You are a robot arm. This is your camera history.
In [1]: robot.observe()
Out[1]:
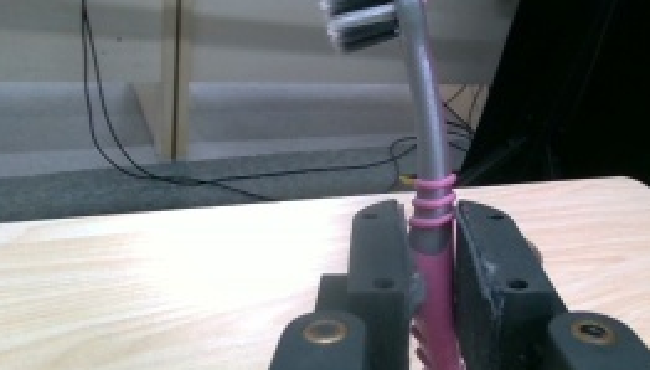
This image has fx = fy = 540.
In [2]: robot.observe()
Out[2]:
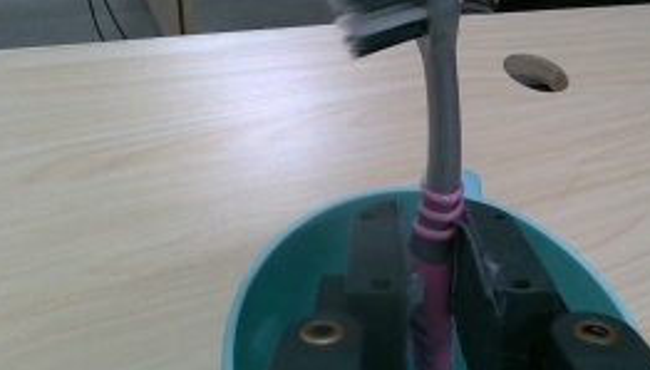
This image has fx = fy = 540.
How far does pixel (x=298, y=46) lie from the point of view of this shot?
0.371 meters.
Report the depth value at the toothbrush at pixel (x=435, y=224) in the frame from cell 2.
0.096 meters.
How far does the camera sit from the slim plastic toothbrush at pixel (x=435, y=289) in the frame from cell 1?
0.097 meters.
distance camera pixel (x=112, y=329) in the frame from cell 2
0.208 meters.
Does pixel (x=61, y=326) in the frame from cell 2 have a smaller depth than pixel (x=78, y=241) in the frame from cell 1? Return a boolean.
True
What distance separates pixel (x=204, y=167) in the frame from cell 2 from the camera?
0.276 meters.
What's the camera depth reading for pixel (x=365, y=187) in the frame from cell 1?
1.717 meters.
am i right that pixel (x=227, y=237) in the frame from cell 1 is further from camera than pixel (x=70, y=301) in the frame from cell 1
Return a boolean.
True
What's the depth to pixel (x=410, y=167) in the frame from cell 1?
1.868 meters.
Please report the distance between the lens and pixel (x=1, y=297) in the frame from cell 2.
0.214 meters.
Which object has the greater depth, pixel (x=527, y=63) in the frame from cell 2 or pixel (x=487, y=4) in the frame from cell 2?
Pixel (x=487, y=4) in the frame from cell 2.
